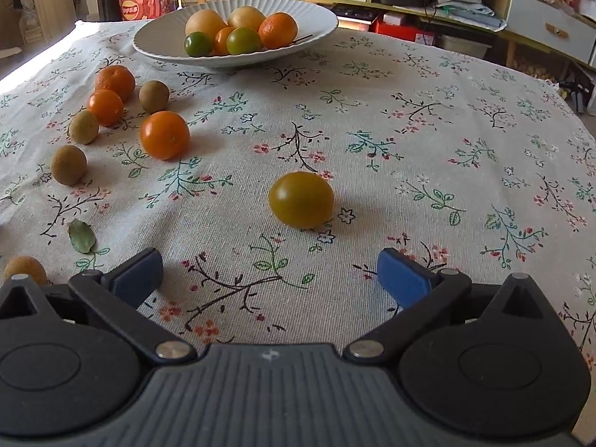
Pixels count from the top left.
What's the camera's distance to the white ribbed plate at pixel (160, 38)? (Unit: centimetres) Seen from the camera, the white ribbed plate at pixel (160, 38) lies at a depth of 30.9 centimetres.
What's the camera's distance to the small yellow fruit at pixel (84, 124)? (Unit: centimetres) Seen from the camera, the small yellow fruit at pixel (84, 124) lies at a depth of 21.3 centimetres.
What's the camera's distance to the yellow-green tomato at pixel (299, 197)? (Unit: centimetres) Seen from the camera, the yellow-green tomato at pixel (299, 197) lies at a depth of 15.1 centimetres.
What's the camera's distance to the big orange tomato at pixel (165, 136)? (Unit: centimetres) Seen from the camera, the big orange tomato at pixel (165, 136) lies at a depth of 19.3 centimetres.
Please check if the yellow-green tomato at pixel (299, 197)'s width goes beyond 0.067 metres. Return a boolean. false
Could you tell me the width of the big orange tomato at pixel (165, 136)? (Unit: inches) The width across the big orange tomato at pixel (165, 136) works out to 1.2 inches.
